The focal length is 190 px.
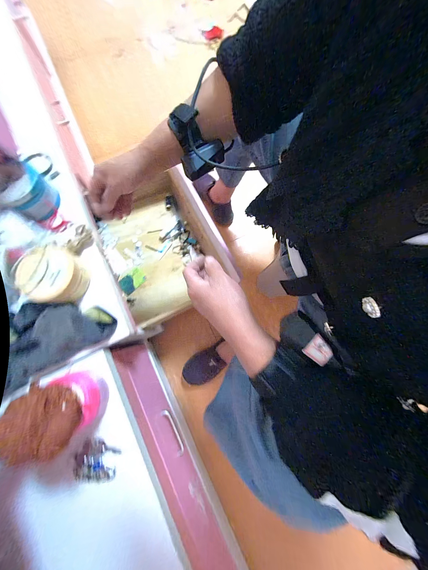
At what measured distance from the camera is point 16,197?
0.34 meters

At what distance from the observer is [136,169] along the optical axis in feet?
0.98

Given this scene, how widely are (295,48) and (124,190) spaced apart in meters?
0.28

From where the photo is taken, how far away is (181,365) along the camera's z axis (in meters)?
0.65

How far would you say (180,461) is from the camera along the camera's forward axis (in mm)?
474

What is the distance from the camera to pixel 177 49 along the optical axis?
3.025 ft

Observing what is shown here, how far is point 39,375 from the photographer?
12.89 inches

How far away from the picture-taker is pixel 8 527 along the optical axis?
0.930ft

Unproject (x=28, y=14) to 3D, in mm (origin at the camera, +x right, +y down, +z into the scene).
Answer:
(-755, -1100, 790)

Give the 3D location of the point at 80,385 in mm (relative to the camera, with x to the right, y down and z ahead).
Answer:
(-201, 151, 293)

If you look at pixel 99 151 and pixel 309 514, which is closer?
pixel 309 514

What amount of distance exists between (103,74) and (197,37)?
0.48m

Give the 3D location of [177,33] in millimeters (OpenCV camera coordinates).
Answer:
(-175, -1206, 932)

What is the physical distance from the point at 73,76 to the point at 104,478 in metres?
1.45

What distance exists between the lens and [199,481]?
0.50 metres

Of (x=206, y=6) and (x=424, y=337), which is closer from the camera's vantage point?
(x=424, y=337)

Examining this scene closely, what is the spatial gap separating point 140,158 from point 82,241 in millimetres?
191

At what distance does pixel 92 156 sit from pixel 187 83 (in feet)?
2.27

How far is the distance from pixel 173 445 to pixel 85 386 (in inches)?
12.86

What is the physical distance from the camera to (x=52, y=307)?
1.063 ft

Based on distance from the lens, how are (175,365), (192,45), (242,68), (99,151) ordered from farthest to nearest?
(192,45) > (99,151) > (175,365) > (242,68)

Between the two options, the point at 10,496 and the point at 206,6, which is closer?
the point at 10,496

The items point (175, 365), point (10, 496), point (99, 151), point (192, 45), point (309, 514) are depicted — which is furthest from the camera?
point (192, 45)
